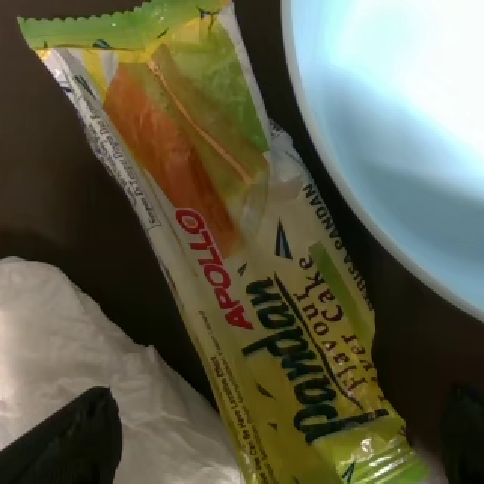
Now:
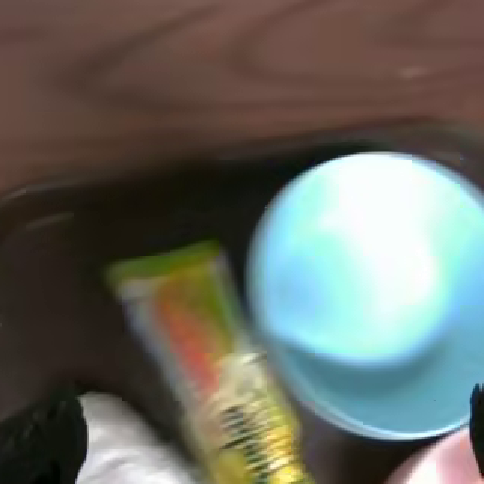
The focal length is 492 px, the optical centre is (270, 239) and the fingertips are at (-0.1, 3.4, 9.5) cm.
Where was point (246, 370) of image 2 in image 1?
[288, 213]
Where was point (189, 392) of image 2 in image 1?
[182, 252]
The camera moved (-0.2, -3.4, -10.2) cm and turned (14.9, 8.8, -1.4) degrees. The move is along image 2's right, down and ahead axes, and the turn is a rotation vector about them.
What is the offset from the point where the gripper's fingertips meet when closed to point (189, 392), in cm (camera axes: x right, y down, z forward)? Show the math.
In image 1: (182, 252)
Lens distortion: small
Corrected for the turn = (182, 252) rotated by (-14.9, -8.8, 1.4) degrees = (93, 384)
Disparity in x = 93 - 189 = -96 px
Pixels from centre = 93 - 270 = -177 px
Depth = (focal length · move right - pixels from centre · move ahead) / disparity = (492 · (-0.2) - (-177) · (-10.2)) / (-96) = (-98.4 - 1805.4) / (-96) = -1903.8 / (-96) = 19.8 cm
Right of the camera = (x - centre x) · depth / focal length = (189 - 270) · 19.8 / 492 = -3.3 cm
Down from the camera = (y - centre y) · depth / focal length = (392 - 239) · 19.8 / 492 = 6.2 cm
From the fingertips = (right, down, depth) - fingertips = (-3.3, 6.2, 19.8) - (-0.1, 3.4, 9.5) = (-3.2, 2.8, 10.3) cm
Would the fingertips close on that exact spot? no
